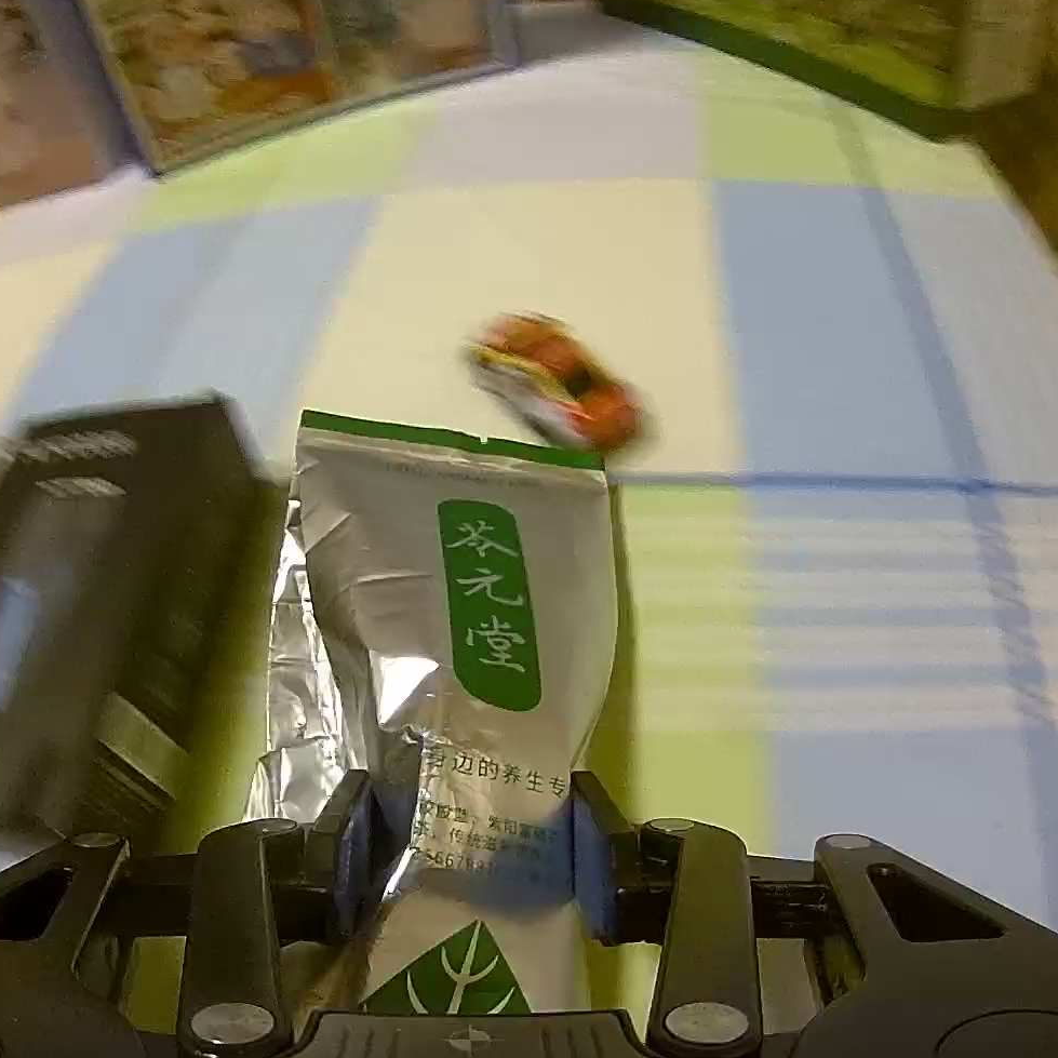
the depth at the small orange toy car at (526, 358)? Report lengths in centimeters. Its depth is about 23.5cm.
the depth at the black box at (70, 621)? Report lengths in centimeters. Its depth is about 17.9cm.
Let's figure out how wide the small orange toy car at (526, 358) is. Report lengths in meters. Approximately 0.028m.
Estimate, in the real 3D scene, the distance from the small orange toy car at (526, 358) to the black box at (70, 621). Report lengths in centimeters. Somewhere around 14.8cm.
